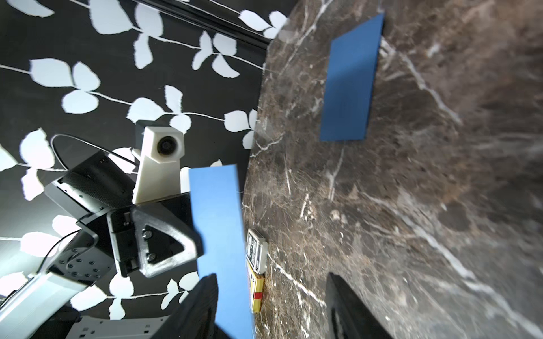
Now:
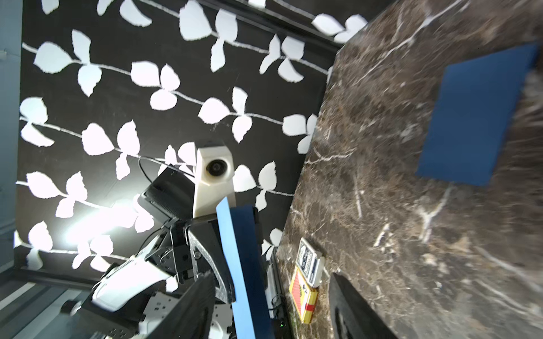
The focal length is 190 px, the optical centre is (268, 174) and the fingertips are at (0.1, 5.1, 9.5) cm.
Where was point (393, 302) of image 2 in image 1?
[315, 264]
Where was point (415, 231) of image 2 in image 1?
[325, 193]
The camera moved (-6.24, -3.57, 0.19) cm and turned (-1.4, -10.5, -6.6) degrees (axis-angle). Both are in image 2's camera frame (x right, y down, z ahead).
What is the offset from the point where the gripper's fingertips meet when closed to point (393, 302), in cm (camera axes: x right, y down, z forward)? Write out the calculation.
Same point in image 1: (315, 264)
Lens distortion: small
Corrected for the turn = (315, 264) rotated by (1.4, 10.5, 6.6) degrees = (342, 271)
Disparity in x = 342 - 393 = -51 px
Pixels from centre = 342 - 268 = 74 px
Depth = (focal length * move right - pixels from centre * move ahead) / disparity = (190 * (-6.24) - 74 * 0.19) / (-51) = (-1185.6 - 14.06) / (-51) = -1199.66 / (-51) = 23.5 cm
Right of the camera ≈ 15.5 cm
Down from the camera ≈ 14.8 cm
Offset = (right, down, depth) - fingertips = (15.5, 14.8, 23.5) - (0.1, 5.1, 9.5) = (15.4, 9.7, 14.0) cm
Would the fingertips close on that exact spot? no
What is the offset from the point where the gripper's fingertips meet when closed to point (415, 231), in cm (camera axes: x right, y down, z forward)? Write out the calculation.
Same point in image 1: (325, 193)
Lens distortion: small
Corrected for the turn = (325, 193) rotated by (1.4, 10.5, 6.6) degrees = (363, 199)
Disparity in x = 363 - 415 = -52 px
Pixels from centre = 363 - 268 = 95 px
Depth = (focal length * move right - pixels from centre * move ahead) / disparity = (190 * (-6.24) - 95 * 0.19) / (-52) = (-1185.6 - 18.05) / (-52) = -1203.65 / (-52) = 23.1 cm
Right of the camera ≈ 17.9 cm
Down from the camera ≈ 6.4 cm
Offset = (right, down, depth) - fingertips = (17.9, 6.4, 23.1) - (0.1, 5.1, 9.5) = (17.8, 1.3, 13.6) cm
Would the fingertips close on that exact spot? no
